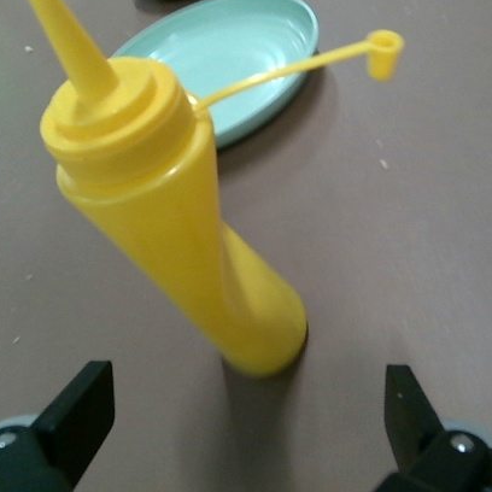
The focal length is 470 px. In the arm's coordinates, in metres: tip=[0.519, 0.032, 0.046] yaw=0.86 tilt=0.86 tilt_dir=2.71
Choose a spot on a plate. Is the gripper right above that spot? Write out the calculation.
Plate: pixel (226, 39)
Going straight down, the gripper lands at: (295, 415)
Offset right in the picture: about -0.053 m
Offset up in the picture: about 0.320 m
Picture right, in the arm's axes = (cos(yaw), sin(yaw)) = (cos(0.86), sin(0.86)) = (0.652, 0.758)
Picture up, in the arm's axes = (-sin(yaw), cos(yaw)) = (-0.758, 0.652)
Move = offset right * picture right + offset up * picture up = -0.053 * (0.652, 0.758) + 0.320 * (-0.758, 0.652) = (-0.277, 0.168) m
Goal = tip + move = (0.519, 0.032) + (-0.277, 0.168) = (0.242, 0.200) m
Length of the move = sqrt((-0.277)^2 + 0.168^2) = 0.324 m
Lined up (within 0.02 m)? 0.324 >= 0.02, so no
